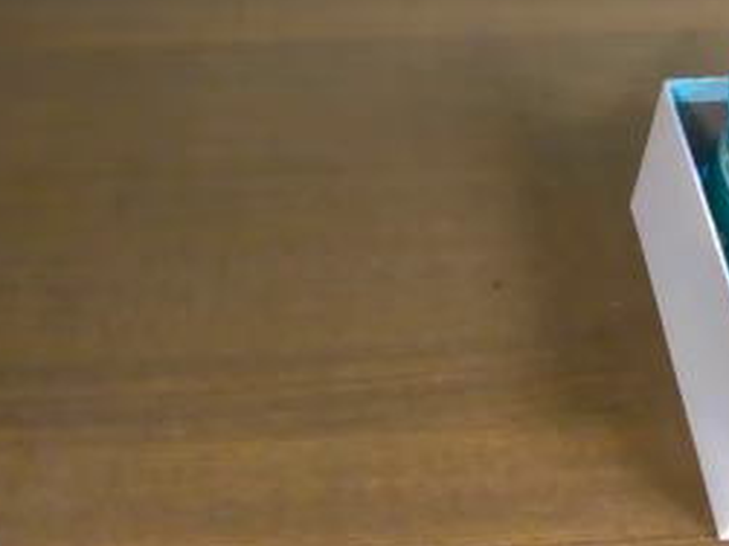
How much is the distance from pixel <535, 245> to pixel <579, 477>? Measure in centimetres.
Approx. 13.0 centimetres

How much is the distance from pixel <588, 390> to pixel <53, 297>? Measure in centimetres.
Approx. 26.5 centimetres

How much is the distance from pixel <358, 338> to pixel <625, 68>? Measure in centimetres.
Approx. 25.2 centimetres

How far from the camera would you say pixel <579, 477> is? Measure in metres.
Approx. 0.414 metres

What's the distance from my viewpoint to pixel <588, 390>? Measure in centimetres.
Approx. 43.9 centimetres

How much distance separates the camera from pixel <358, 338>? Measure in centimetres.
Approx. 46.2 centimetres

